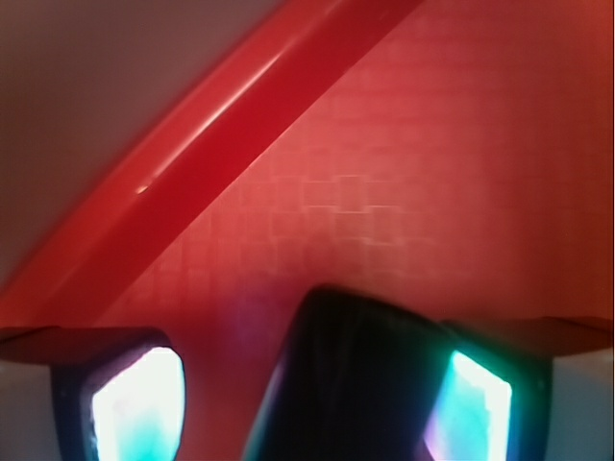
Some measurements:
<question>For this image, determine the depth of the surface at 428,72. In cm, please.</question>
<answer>Looks like 9.8 centimetres.</answer>
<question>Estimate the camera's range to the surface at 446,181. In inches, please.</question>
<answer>Depth: 3.8 inches.</answer>
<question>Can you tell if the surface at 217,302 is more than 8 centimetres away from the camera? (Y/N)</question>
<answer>Y</answer>
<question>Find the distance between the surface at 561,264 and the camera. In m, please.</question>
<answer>Roughly 0.093 metres.</answer>
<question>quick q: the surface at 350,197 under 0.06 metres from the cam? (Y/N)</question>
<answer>N</answer>
